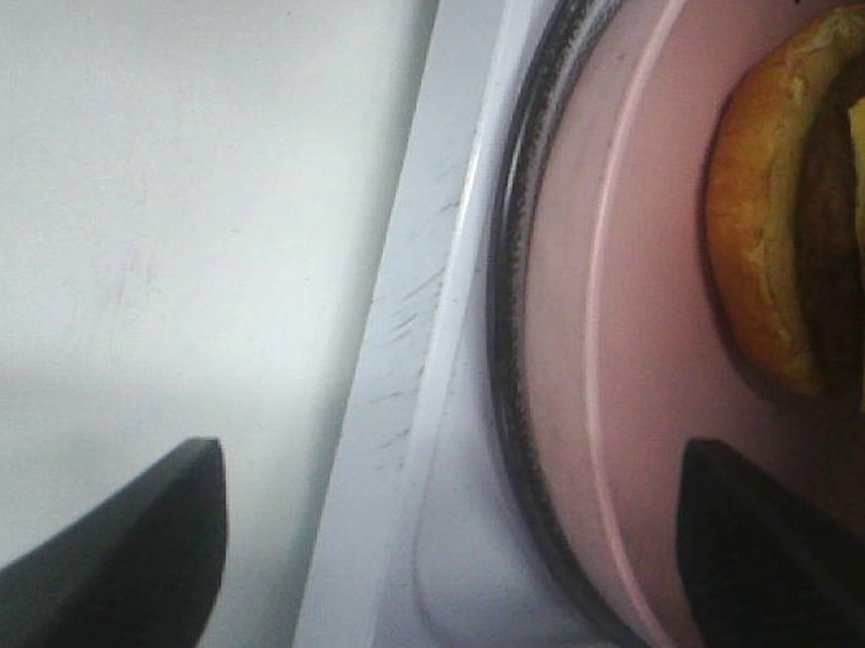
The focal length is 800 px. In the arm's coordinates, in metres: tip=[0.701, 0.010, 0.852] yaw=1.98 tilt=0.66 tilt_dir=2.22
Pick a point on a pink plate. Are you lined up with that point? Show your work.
Pink plate: pixel (633, 368)
Going straight down, the gripper lands at: (208, 342)
Gap right in the image ≈ 0.092 m
Gap up in the image ≈ -0.011 m
Image right, in the arm's axes = (cos(yaw), sin(yaw)) = (cos(1.98), sin(1.98)) = (-0.398, 0.917)
Image up, in the arm's axes = (-sin(yaw), cos(yaw)) = (-0.917, -0.398)
Move = gap right × image right + gap up × image up = 0.092 × (-0.398, 0.917) + (-0.011) × (-0.917, -0.398) = (-0.027, 0.089) m
New position = tip + move = (0.701, 0.010) + (-0.027, 0.089) = (0.674, 0.099) m
Length of the move = √((-0.027)² + 0.089²) = 0.093 m
Lined up (within 0.02 m)? 0.093 ≥ 0.02, so no
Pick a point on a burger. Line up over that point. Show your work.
Burger: pixel (838, 173)
Going straight down, the gripper lands at: (208, 342)
Gap right in the image ≈ 0.119 m
Gap up in the image ≈ 0.042 m
Image right, in the arm's axes = (cos(yaw), sin(yaw)) = (cos(1.98), sin(1.98)) = (-0.398, 0.917)
Image up, in the arm's axes = (-sin(yaw), cos(yaw)) = (-0.917, -0.398)
Move = gap right × image right + gap up × image up = 0.119 × (-0.398, 0.917) + 0.042 × (-0.917, -0.398) = (-0.086, 0.092) m
New position = tip + move = (0.701, 0.010) + (-0.086, 0.092) = (0.615, 0.102) m
Length of the move = √((-0.086)² + 0.092²) = 0.126 m
Already lined up (within 0.02 m)? 0.126 ≥ 0.02, so no
